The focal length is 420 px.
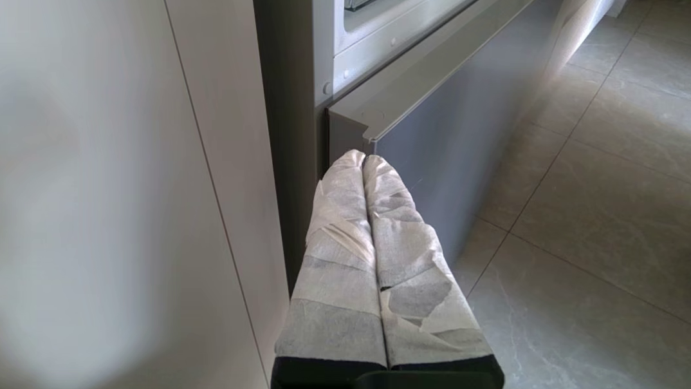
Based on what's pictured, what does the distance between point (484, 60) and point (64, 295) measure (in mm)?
460

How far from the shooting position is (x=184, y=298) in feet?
1.093

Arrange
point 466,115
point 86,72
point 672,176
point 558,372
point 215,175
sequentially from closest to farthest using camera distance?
1. point 86,72
2. point 215,175
3. point 466,115
4. point 558,372
5. point 672,176

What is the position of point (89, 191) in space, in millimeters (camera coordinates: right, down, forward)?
(-138, -2, 216)

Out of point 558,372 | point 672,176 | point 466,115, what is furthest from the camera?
point 672,176

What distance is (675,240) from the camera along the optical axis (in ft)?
4.160

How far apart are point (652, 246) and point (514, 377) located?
2.063 feet

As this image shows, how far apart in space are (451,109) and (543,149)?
1230mm

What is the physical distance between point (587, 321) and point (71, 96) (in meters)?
1.219

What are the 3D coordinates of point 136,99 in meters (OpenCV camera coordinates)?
(-0.111, -0.051, 0.216)

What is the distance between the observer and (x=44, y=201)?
19.7cm

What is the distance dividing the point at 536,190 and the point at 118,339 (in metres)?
1.357

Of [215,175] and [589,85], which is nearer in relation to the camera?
[215,175]

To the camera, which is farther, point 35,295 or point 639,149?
point 639,149

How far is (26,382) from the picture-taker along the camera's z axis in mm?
235

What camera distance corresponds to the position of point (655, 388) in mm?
981

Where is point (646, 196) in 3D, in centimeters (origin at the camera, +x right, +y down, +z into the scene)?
(97.3, 0.7, 138.7)

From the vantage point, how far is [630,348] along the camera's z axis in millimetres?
1040

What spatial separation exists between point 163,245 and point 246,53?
14.4 centimetres

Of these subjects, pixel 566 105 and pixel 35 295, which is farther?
pixel 566 105

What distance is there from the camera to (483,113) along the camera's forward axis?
596mm

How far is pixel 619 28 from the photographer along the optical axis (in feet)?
7.128

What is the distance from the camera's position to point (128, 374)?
0.312 meters
